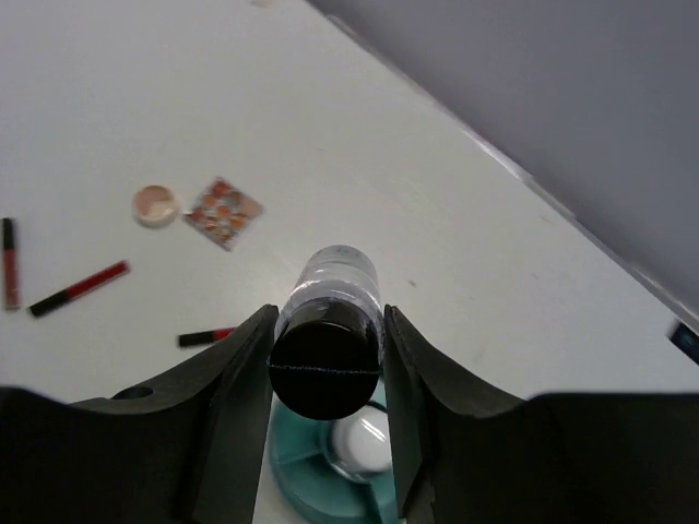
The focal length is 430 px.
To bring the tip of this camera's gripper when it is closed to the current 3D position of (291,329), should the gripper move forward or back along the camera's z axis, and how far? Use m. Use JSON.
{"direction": "back", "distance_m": 0.036}

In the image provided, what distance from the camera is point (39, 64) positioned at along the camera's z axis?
0.539m

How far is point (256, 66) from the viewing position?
0.583 meters

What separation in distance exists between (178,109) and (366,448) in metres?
0.479

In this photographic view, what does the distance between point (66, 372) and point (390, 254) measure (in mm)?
367

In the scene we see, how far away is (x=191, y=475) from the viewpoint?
0.062 meters

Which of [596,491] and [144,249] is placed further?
[144,249]

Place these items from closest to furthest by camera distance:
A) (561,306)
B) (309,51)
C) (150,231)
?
1. (150,231)
2. (561,306)
3. (309,51)

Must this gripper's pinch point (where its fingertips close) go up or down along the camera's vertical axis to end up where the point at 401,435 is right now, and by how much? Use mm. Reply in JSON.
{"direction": "down", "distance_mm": 18}

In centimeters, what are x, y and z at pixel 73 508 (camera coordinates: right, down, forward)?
(-2.7, 2.3, 4.1)

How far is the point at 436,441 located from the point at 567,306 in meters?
0.533

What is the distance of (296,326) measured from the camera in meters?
0.112

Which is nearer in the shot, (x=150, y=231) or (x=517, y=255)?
(x=150, y=231)

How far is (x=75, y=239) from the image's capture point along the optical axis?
0.473 meters

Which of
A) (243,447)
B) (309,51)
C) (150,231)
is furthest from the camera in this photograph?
(309,51)

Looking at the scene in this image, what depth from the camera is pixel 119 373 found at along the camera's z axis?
0.433 metres

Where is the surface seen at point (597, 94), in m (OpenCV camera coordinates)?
(0.269, -0.189, 0.459)

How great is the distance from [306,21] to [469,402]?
677 mm

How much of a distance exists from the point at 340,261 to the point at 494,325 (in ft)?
1.237

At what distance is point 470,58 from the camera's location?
0.539m

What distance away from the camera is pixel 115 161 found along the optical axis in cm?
50.9

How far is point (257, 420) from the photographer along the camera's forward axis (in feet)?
0.347

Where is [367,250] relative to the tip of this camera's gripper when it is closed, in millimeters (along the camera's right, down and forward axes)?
(27, -38, 364)

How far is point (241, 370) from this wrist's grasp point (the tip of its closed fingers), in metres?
0.061

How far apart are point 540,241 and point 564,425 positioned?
56.6 cm

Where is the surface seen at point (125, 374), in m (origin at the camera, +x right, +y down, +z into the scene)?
(-0.229, 0.109, 0.433)

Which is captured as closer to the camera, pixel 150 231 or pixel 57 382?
pixel 57 382
